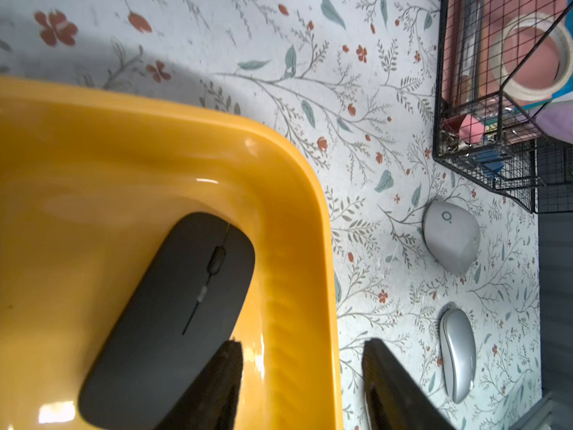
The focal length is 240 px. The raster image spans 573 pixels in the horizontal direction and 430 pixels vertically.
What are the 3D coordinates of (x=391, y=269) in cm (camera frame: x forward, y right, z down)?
(25.6, 11.5, 5.5)

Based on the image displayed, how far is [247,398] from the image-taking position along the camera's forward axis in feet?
0.549

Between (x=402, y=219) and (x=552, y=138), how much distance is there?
0.273 meters

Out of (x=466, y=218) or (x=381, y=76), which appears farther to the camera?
(x=466, y=218)

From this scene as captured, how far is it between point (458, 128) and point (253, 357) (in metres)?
0.331

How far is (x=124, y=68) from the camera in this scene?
14.2 centimetres

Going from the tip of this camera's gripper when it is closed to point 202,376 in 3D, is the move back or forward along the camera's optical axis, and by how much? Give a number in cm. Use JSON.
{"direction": "back", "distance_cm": 2.0}

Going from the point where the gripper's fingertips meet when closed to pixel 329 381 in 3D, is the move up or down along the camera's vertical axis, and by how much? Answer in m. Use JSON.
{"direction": "down", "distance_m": 0.034}

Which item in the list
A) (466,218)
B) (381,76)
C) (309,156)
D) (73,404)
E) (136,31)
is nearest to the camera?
(73,404)

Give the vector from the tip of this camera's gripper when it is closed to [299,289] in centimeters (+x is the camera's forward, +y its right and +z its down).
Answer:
(5.1, 0.3, -0.8)

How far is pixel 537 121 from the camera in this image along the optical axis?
31.4 cm

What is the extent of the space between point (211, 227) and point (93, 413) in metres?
0.093

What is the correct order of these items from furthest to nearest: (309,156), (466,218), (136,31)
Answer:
(466,218) → (309,156) → (136,31)

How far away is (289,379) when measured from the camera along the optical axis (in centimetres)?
16.1

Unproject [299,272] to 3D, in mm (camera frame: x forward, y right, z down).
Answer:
(145, 8, 32)

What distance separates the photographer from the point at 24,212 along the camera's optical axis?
4.58 inches

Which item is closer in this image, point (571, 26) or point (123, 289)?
point (123, 289)

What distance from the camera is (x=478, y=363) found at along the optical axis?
0.356 m

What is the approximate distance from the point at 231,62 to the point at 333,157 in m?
0.107

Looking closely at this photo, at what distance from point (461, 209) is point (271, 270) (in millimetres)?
255

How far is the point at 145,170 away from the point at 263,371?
0.146 meters

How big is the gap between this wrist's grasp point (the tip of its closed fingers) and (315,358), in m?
0.052

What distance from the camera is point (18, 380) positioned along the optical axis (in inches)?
4.51

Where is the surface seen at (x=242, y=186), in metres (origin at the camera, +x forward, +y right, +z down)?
(0.163, -0.029, -0.018)

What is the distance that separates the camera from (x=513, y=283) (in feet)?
1.437

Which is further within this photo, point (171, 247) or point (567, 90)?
point (567, 90)

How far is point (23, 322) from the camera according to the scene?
11.6 cm
